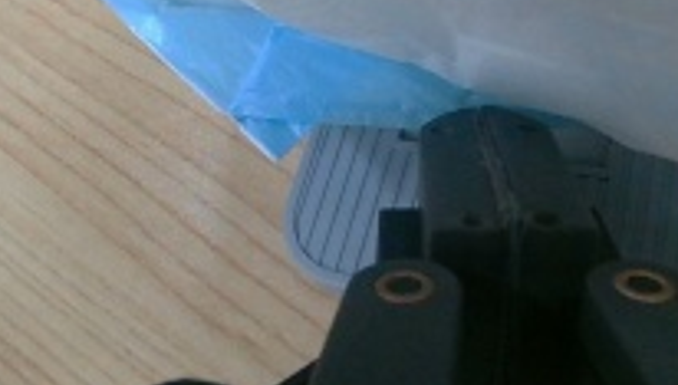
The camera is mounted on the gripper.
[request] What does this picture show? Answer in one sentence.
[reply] It shows a dark gripper above a grey, ribbed flat object on a light wood-grain surface, with crinkled blue and whitish material at the top.
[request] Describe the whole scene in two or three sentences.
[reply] A dark gripper reaches in from the bottom right over a pale wood-grain surface. Beneath it is a flat grey item with a rounded corner and dark parallel lines. Crinkled blue and whitish material, which looks like plastic or a bag, spreads across the top.
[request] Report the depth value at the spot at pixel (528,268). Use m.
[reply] roughly 0.07 meters
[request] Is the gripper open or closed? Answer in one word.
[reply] Closed
